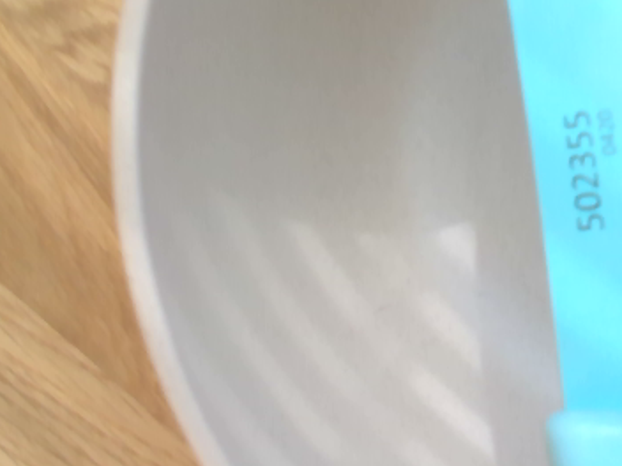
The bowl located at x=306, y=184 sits 196 millimeters from the camera.
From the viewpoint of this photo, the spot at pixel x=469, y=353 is 212 millimeters away.
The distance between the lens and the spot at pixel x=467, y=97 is 212 millimeters.
